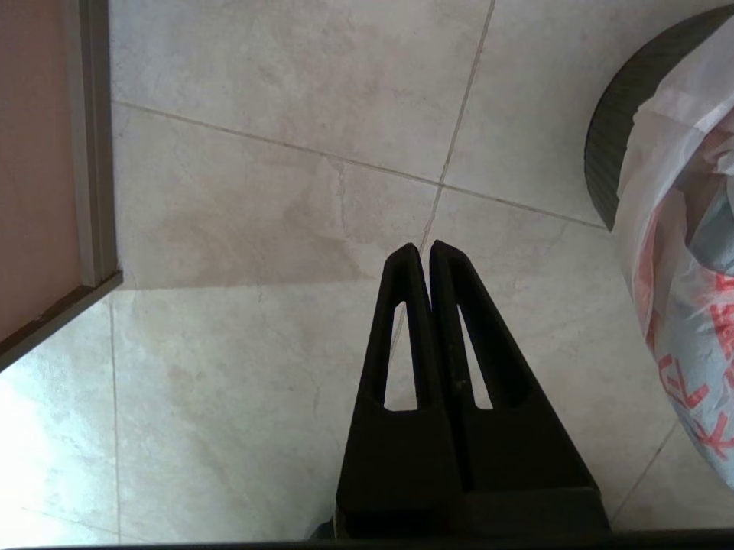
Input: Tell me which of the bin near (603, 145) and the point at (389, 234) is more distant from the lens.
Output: The point at (389, 234) is further.
